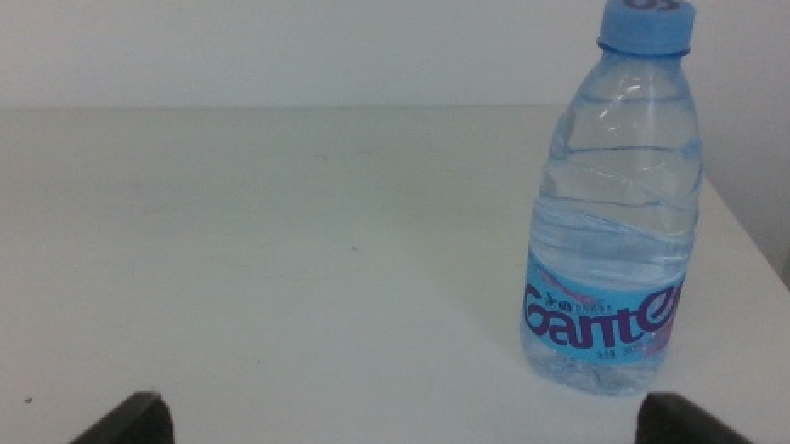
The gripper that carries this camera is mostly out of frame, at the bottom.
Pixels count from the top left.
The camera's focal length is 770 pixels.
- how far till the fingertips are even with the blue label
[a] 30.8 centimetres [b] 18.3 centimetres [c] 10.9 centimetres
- [b]
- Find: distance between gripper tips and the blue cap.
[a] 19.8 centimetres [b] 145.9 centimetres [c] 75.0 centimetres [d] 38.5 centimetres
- [a]
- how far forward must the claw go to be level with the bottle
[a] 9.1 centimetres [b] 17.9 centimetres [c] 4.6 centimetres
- [b]
